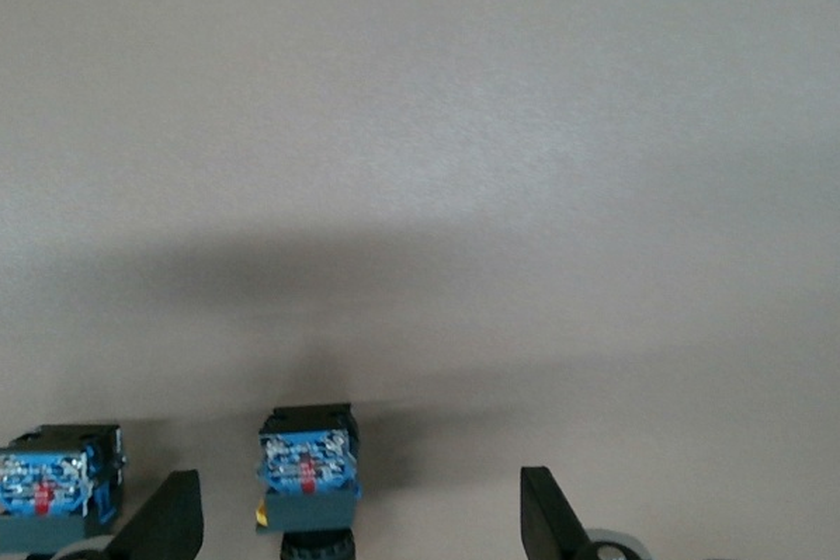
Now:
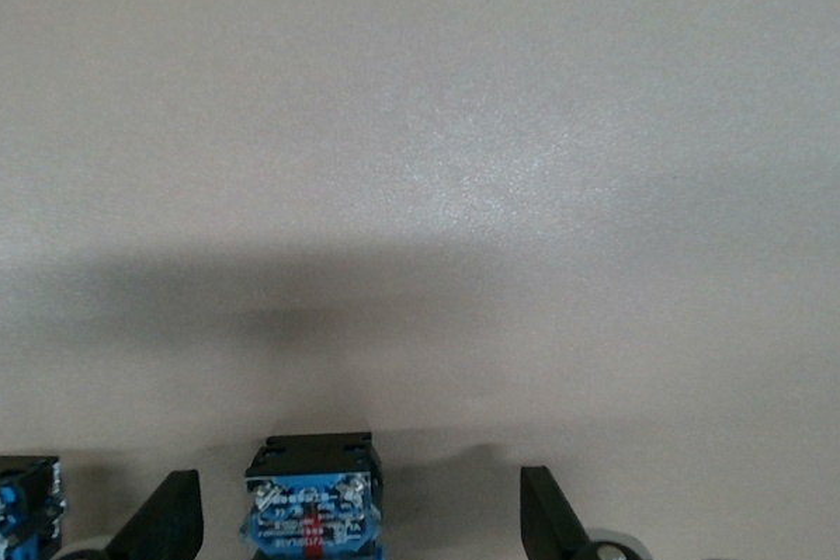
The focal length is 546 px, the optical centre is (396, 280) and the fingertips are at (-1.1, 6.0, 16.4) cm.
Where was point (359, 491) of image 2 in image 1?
[340, 444]
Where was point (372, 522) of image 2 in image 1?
[350, 466]
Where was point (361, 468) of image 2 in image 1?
[341, 428]
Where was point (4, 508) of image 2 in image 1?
[88, 460]
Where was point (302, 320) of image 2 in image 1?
[305, 303]
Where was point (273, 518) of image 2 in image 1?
[279, 464]
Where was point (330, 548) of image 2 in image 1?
[321, 484]
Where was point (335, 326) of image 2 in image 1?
[334, 305]
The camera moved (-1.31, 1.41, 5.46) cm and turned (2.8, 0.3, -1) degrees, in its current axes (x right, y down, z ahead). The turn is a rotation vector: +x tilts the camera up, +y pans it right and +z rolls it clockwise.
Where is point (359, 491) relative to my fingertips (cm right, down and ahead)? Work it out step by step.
In image 1: (340, 444)
Lens distortion: small
With the camera's turn undone = (340, 444) rotated by (-2.8, -0.3, 1) degrees = (333, 473)
Shift in x = 333 − 359 = -26 px
Pixels from centre = 333 − 396 = -63 px
Depth = (focal length × move right − pixels from centre × move ahead) ÷ shift = (546 × (-1.31) − (-63) × 5.46) ÷ (-26) = (-715.26 − (-343.98)) ÷ (-26) = -371.28 ÷ (-26) = 14.3 cm
Right of the camera = (x − centre x) × depth ÷ focal length = (359 − 396) × 14.3 ÷ 546 = -1.0 cm
Down from the camera = (y − centre y) × depth ÷ focal length = (491 − 280) × 14.3 ÷ 546 = 5.5 cm
Offset = (right, down, depth) − fingertips = (-1.0, 5.5, 14.3) − (-1.1, 6.0, 16.4) = (0.1, -0.5, -2.1) cm
Would the fingertips close on that exact spot? yes
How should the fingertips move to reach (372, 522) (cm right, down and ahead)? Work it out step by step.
In image 1: (350, 466)
Lens distortion: small
With the camera's turn undone = (350, 466) rotated by (-2.8, -0.3, 1) degrees = (343, 496)
Shift in x = 343 − 372 = -29 px
Pixels from centre = 343 − 396 = -53 px
Depth = (focal length × move right − pixels from centre × move ahead) ÷ shift = (546 × (-1.31) − (-53) × 5.46) ÷ (-29) = (-715.26 − (-289.38)) ÷ (-29) = -425.88 ÷ (-29) = 14.7 cm
Right of the camera = (x − centre x) × depth ÷ focal length = (372 − 396) × 14.7 ÷ 546 = -0.6 cm
Down from the camera = (y − centre y) × depth ÷ focal length = (522 − 280) × 14.7 ÷ 546 = 6.5 cm
Offset = (right, down, depth) − fingertips = (-0.6, 6.5, 14.7) − (-1.1, 6.0, 16.4) = (0.5, 0.5, -1.7) cm
Would the fingertips close on that exact spot? yes
